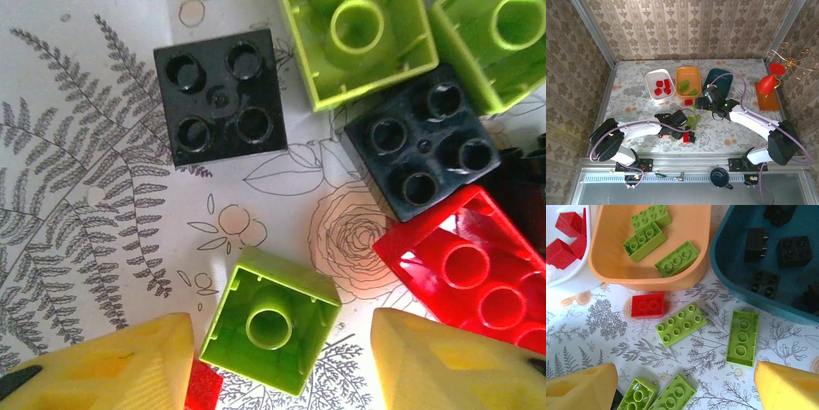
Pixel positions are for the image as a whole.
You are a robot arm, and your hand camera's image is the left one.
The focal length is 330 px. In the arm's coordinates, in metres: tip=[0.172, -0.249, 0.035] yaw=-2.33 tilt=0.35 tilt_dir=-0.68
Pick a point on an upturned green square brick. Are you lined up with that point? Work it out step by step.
Upturned green square brick: pixel (271, 320)
Where the gripper would land: (282, 325)
Gap right in the picture ≈ -0.004 m
Gap up in the picture ≈ -0.001 m
Picture right, in the arm's axes = (cos(yaw), sin(yaw)) = (cos(-2.33), sin(-2.33)) = (-0.688, -0.725)
Picture up, in the arm's axes = (-sin(yaw), cos(yaw)) = (0.725, -0.688)
Move = gap right × picture right + gap up × picture up = -0.004 × (-0.688, -0.725) + (-0.001) × (0.725, -0.688) = (0.002, 0.004) m
New position = tip + move = (0.172, -0.249) + (0.002, 0.004) = (0.174, -0.245) m
Length of the move = √(0.002² + 0.004²) = 0.004 m
Lined up (within 0.02 m)? 0.004 < 0.02, so yes
